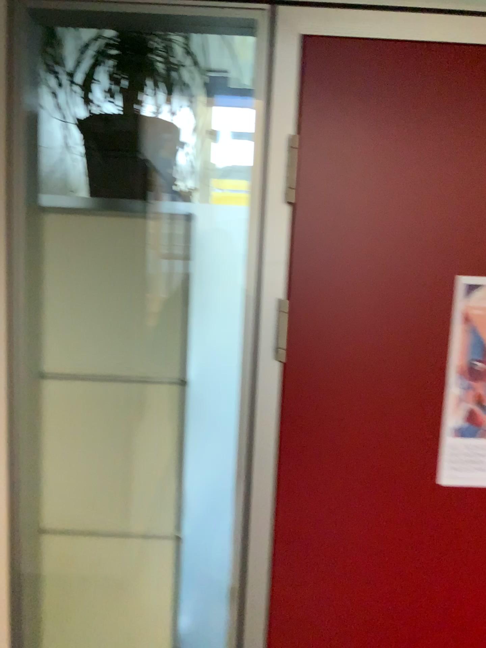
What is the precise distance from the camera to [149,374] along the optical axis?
116 centimetres

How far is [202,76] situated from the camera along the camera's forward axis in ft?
4.24

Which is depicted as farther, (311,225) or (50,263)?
(50,263)

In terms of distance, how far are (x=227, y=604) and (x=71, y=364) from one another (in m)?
0.61

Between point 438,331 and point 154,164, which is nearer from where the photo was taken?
point 438,331

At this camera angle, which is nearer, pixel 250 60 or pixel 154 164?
pixel 250 60

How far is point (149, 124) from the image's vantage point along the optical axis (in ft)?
4.10

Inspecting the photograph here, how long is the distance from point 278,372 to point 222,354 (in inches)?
5.7

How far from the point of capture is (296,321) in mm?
1036

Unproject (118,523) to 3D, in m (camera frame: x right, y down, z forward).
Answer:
(-0.27, 0.46, 1.20)

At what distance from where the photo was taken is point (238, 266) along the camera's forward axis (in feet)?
3.59

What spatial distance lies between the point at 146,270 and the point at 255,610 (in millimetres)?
734

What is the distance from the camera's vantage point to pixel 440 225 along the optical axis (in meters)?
1.02

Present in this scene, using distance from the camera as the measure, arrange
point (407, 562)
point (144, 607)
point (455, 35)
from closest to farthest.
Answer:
point (455, 35) < point (407, 562) < point (144, 607)

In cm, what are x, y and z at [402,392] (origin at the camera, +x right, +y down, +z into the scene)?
(31, 15, 105)

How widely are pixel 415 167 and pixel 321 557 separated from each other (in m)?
0.79

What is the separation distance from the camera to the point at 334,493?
1075 mm

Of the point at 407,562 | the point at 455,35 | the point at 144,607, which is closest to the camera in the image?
the point at 455,35

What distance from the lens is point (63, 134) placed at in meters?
1.27

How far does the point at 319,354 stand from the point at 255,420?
0.18m

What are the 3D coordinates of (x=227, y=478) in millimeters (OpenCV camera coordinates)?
(-31, 348, 1159)

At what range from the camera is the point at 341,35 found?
977 millimetres

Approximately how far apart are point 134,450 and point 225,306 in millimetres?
379
